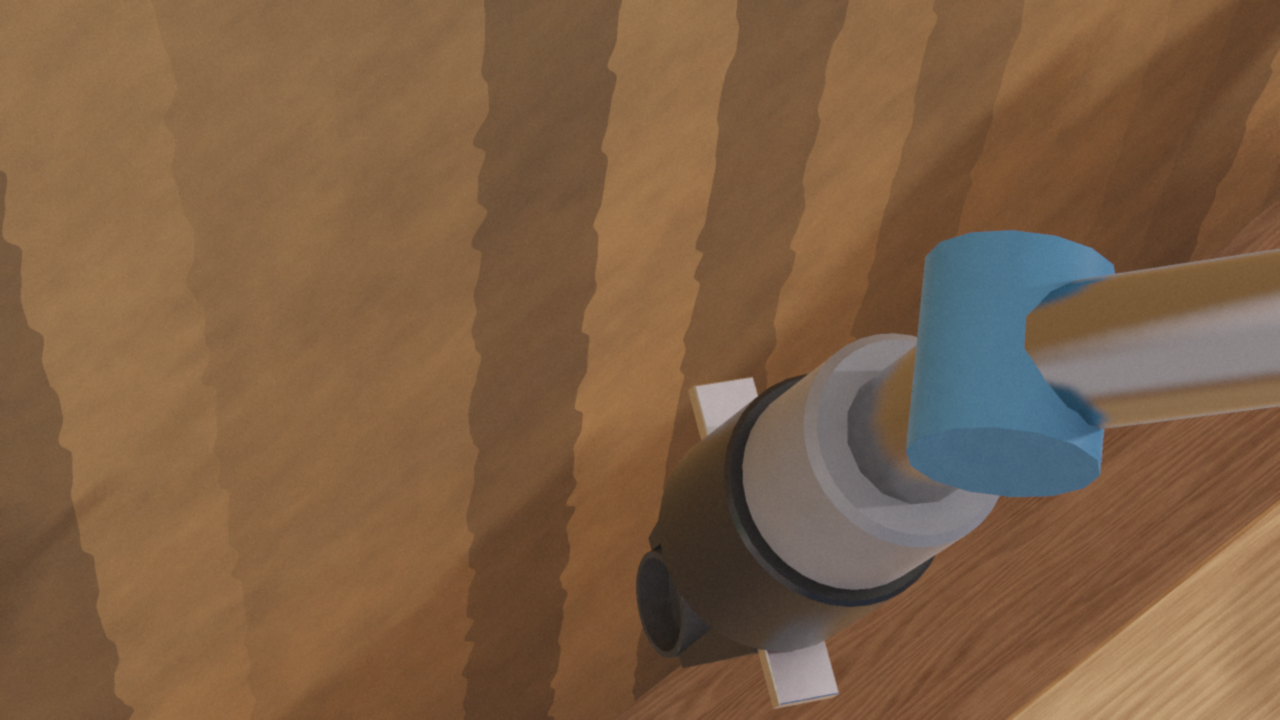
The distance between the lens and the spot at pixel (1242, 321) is 1.15 m.
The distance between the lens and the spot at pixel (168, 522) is 1.50 m.
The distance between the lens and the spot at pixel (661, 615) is 1.46 m.
